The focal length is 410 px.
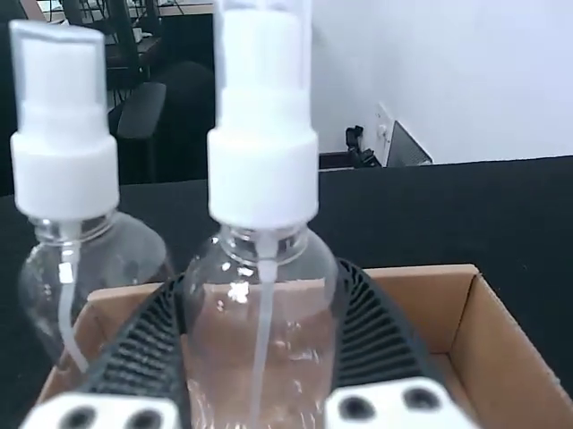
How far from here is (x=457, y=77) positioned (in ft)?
2.842

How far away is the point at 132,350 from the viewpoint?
0.091m

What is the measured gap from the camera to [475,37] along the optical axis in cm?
78.3

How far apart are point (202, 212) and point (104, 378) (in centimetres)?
19.1

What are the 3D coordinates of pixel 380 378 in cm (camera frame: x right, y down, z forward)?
(2.0, 3.4, 8.3)

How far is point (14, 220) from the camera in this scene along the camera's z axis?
0.273m

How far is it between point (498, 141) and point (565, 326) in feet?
2.083

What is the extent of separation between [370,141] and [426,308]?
4.338 feet

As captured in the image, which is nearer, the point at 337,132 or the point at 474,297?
the point at 474,297

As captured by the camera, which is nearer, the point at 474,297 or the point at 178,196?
the point at 474,297

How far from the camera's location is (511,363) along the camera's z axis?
0.140 m

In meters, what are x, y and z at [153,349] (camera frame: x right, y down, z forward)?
(-0.029, 0.031, 0.092)

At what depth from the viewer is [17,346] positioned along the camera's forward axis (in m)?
0.195

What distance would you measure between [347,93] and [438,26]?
1.793 feet

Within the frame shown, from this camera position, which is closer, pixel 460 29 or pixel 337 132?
pixel 460 29

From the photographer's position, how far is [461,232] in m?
0.248

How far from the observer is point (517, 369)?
5.39 inches
